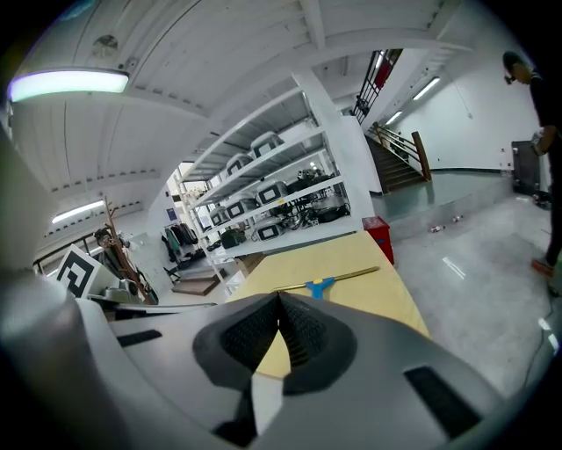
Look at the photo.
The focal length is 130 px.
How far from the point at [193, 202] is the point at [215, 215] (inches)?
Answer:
around 14.0 in
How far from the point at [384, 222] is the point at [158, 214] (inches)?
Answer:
around 235.9 in
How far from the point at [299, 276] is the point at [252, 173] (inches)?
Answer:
around 51.7 in
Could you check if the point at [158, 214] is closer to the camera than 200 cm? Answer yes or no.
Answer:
no
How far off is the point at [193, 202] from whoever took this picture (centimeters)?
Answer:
around 159.0 cm
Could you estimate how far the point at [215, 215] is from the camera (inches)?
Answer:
around 70.8 in
